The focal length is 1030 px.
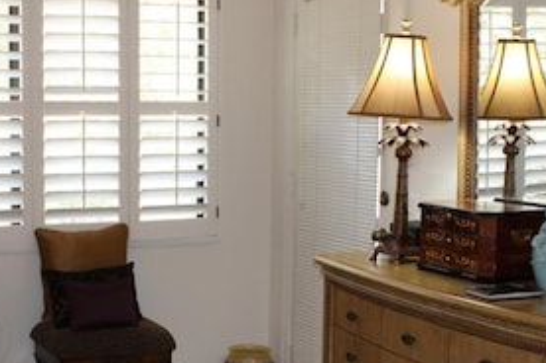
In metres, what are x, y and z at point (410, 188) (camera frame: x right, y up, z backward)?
(0.59, -0.03, -4.53)

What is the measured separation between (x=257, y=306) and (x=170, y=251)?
2.01 ft

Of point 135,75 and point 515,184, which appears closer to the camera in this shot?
point 515,184

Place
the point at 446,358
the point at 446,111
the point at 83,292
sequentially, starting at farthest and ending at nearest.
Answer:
the point at 83,292
the point at 446,111
the point at 446,358

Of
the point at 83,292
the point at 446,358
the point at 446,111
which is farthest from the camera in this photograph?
the point at 83,292

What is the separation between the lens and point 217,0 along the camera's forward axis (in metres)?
5.45

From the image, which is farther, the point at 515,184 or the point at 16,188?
the point at 16,188

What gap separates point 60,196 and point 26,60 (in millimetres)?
686

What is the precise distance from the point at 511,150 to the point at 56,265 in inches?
87.1

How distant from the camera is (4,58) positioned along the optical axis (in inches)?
194

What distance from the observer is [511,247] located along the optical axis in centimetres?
347

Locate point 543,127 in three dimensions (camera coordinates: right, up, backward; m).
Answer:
(0.93, 0.18, -3.76)

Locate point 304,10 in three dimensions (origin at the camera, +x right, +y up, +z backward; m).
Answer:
(0.15, 0.86, -5.33)

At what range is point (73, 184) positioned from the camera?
5114 millimetres

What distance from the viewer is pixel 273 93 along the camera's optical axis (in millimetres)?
5630

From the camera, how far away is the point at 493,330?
3.15 m

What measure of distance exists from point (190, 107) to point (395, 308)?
2.15 meters

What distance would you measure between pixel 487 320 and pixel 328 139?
2.12 metres

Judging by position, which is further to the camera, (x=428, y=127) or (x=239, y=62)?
(x=239, y=62)

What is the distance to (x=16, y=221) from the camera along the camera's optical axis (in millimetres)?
4990

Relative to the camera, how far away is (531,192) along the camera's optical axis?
3801mm

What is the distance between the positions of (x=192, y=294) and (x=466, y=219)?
2.27 meters

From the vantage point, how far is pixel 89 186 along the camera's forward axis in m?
5.15
